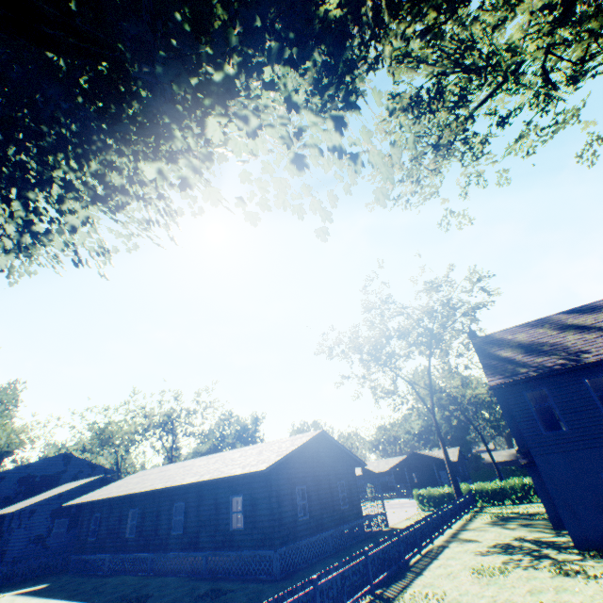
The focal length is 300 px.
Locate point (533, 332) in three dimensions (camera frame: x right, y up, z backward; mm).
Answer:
(14756, -1946, -19156)

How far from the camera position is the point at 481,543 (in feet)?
51.2

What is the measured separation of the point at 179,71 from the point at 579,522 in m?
21.0

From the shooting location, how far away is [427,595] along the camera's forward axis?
9930 millimetres

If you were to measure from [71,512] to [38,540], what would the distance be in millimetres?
2567

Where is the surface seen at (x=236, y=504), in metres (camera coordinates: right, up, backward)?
(-6.44, -19.96, -29.64)

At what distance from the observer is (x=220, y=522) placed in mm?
16891

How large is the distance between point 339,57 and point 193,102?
3.61 metres

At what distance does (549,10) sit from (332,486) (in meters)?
23.1

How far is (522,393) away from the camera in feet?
50.6

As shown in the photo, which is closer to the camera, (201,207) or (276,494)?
(201,207)

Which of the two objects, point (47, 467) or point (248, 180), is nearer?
point (248, 180)

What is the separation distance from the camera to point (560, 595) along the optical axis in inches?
342

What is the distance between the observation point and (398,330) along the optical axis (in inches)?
1224

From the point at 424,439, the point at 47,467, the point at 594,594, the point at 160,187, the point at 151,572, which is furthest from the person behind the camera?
the point at 424,439

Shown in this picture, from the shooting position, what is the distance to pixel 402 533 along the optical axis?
46.8 ft

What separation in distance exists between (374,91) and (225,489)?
66.2ft

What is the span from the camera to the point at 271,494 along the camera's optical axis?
1577cm

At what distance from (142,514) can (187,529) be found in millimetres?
4862

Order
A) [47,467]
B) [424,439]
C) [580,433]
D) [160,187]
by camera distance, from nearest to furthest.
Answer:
[160,187]
[580,433]
[47,467]
[424,439]

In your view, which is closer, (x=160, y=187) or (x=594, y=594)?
(x=594, y=594)

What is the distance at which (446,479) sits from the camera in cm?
4938

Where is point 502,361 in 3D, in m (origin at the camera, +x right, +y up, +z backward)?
(11.81, -3.51, -17.70)
